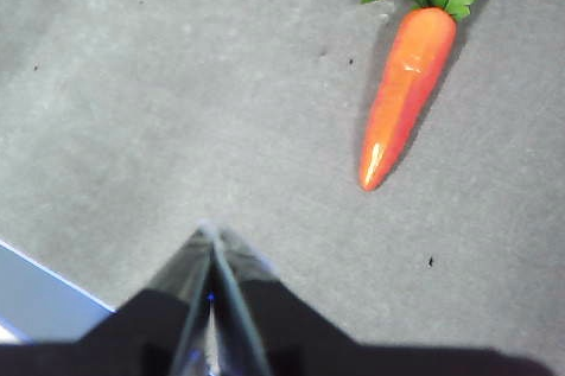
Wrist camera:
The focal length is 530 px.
How far are you from the carrot? Measure from the fingertips.
(a) 58.6 centimetres (b) 30.3 centimetres (c) 15.6 centimetres (d) 113.4 centimetres
(b) 30.3 centimetres
